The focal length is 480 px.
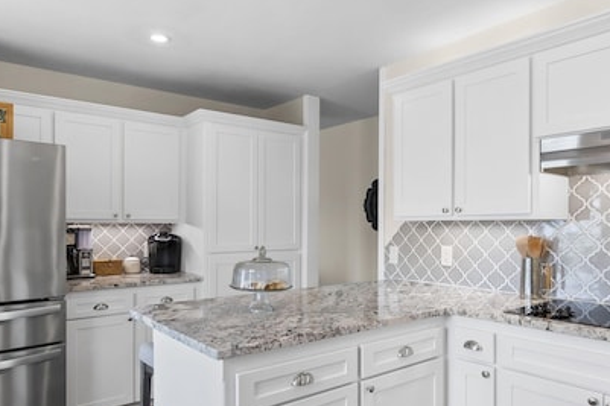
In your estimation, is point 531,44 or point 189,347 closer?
point 189,347

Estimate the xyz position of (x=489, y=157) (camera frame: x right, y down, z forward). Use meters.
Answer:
(0.95, -0.23, 2.44)

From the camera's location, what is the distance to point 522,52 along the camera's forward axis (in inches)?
91.0

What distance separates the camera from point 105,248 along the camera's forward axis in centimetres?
383

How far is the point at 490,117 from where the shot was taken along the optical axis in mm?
2438

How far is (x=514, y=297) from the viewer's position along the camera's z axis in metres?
2.42

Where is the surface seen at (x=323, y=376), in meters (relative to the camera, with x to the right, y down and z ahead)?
(0.07, 0.62, 1.65)

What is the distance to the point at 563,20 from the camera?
2.52m

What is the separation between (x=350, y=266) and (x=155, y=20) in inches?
140

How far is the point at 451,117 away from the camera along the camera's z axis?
2.63 meters

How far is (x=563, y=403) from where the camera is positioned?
1.73 metres

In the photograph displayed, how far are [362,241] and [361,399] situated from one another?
12.4ft

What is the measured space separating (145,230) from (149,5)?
1.96 meters

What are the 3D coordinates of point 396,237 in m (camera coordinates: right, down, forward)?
(0.63, 0.25, 3.25)

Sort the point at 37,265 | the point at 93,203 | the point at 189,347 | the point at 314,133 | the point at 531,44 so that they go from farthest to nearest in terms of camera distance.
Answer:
1. the point at 314,133
2. the point at 93,203
3. the point at 37,265
4. the point at 531,44
5. the point at 189,347

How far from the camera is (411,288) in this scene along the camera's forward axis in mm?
2798

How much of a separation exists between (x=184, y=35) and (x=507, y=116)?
1978mm

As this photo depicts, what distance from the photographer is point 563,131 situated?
2.14 meters

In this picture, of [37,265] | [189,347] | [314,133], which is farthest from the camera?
[314,133]

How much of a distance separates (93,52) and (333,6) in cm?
173

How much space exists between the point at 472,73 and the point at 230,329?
1.83m

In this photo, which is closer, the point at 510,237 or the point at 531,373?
the point at 531,373

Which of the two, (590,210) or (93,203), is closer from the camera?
(590,210)
